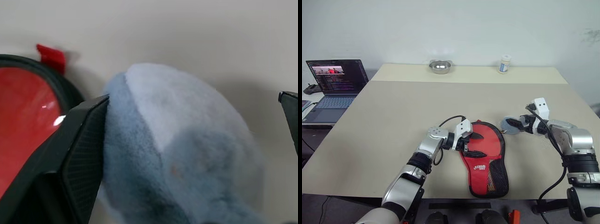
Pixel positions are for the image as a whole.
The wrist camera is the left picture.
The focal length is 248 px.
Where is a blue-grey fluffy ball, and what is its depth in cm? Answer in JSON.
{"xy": [175, 131], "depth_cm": 7.6}
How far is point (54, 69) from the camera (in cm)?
15.0
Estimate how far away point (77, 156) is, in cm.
6.6
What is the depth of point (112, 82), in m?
0.10
